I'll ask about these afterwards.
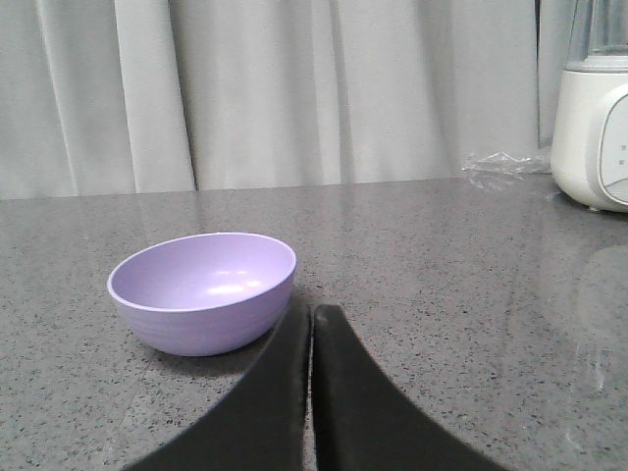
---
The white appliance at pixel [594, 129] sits 0.547 metres from the camera.
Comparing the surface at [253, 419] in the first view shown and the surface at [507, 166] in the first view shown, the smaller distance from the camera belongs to the surface at [253, 419] in the first view shown.
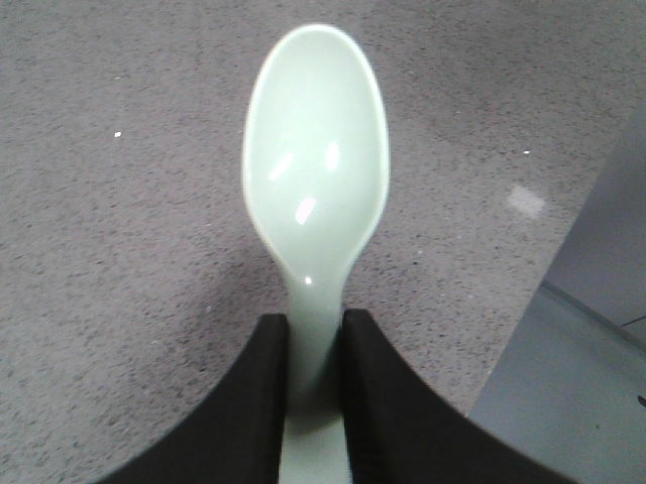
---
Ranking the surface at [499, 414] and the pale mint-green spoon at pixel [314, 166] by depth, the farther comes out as the surface at [499, 414].
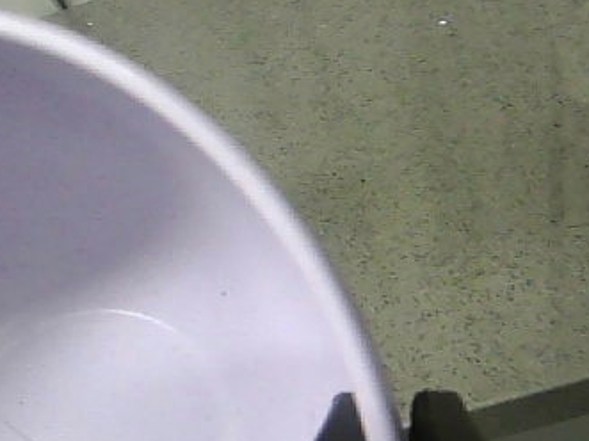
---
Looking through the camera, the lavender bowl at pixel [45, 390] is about 0.173 metres away.
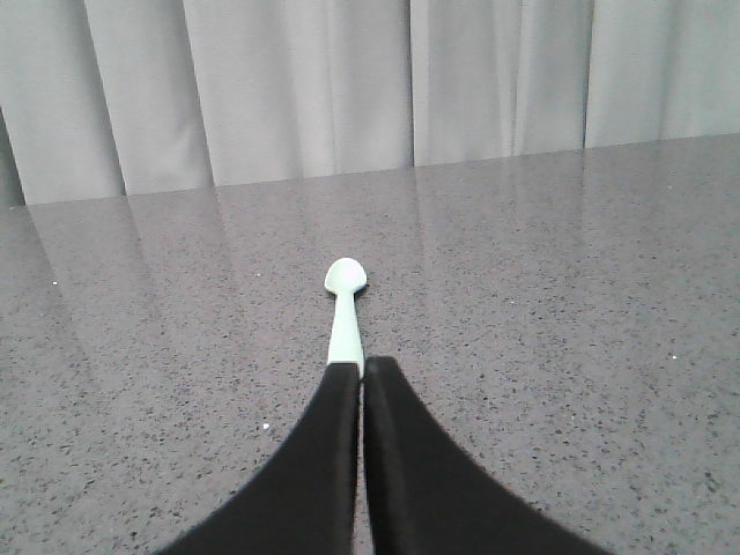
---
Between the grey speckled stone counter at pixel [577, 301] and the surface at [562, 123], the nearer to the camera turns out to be the grey speckled stone counter at pixel [577, 301].
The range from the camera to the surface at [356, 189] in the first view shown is 0.752 metres.
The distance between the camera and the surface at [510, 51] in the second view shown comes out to 0.531 metres.
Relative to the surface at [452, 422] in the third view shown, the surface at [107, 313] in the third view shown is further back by 0.067 metres.
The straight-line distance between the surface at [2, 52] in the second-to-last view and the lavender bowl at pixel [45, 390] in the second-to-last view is 0.068 metres.
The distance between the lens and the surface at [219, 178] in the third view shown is 0.143 metres.
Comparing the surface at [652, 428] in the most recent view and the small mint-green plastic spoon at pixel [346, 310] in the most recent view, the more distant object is the small mint-green plastic spoon at pixel [346, 310] in the most recent view.
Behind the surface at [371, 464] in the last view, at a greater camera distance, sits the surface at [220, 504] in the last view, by 0.154 metres.
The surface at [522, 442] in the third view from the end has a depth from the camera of 1.109 metres.
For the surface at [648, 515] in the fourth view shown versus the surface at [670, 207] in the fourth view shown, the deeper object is the surface at [670, 207] in the fourth view shown.
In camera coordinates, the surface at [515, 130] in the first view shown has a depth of 0.786 metres.
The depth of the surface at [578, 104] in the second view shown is 0.505 metres.
